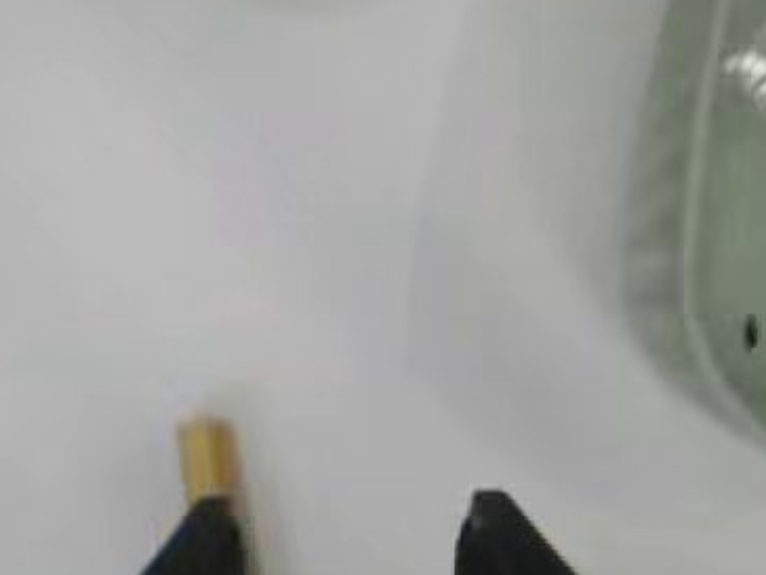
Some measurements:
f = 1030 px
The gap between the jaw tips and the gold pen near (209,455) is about 0.138 m.
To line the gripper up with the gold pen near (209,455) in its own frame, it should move 0.031 m left and 0.065 m down.
